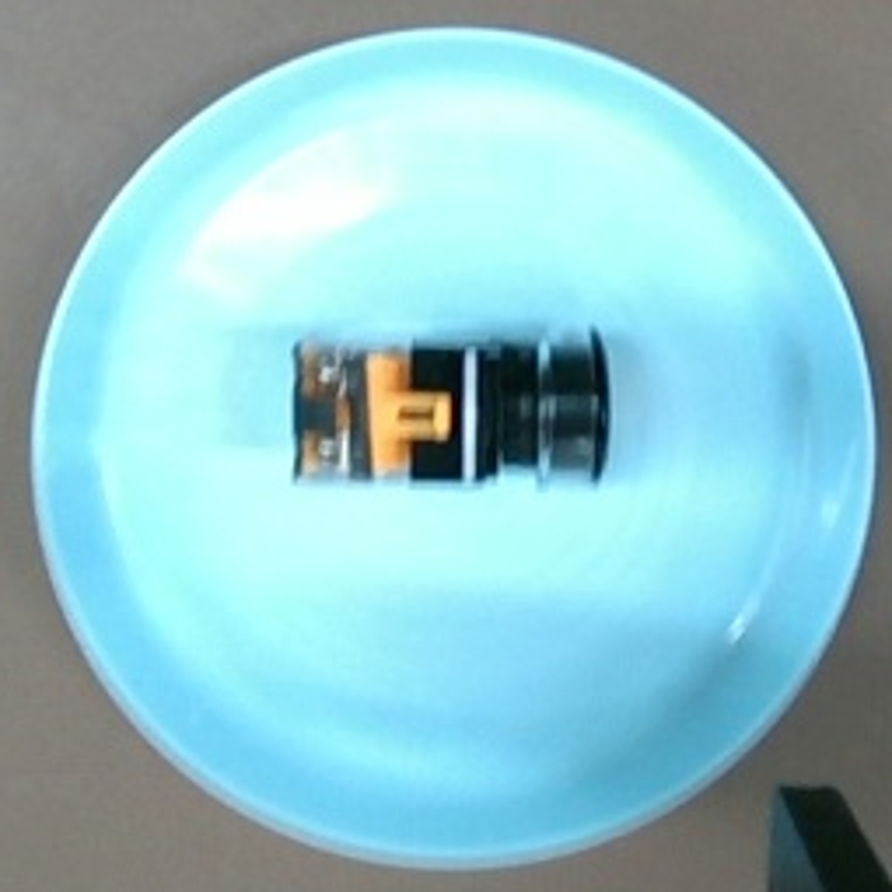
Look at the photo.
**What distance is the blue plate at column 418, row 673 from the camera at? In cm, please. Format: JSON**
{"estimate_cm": 31.5}

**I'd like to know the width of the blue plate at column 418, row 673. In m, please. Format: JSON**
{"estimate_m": 0.187}

